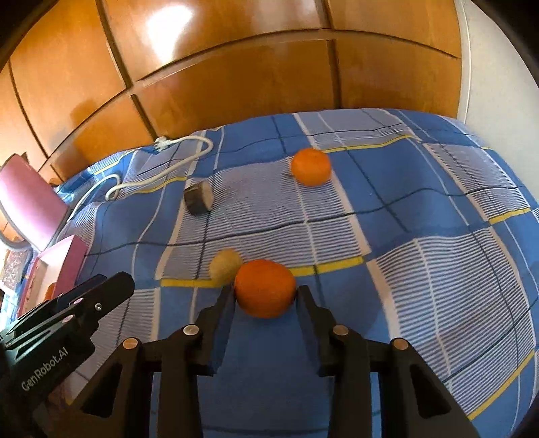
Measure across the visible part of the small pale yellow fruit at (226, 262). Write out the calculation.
Physical size ≈ 2.8 cm
Opposite edges: (215, 281), (235, 250)
Apparent size = √((235 − 215)² + (281 − 250)²) = 37 px
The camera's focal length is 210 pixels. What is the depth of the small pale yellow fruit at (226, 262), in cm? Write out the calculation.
Depth = focal length × physical size / apparent size = 210 × 2.8 / 37 = 15.9 cm
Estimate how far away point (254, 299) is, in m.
0.105
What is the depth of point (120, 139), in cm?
35.2
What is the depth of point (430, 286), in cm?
10.7
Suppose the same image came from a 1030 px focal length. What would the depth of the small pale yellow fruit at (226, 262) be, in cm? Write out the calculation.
Depth = focal length × physical size / apparent size = 1030 × 2.8 / 37 = 77.9 cm
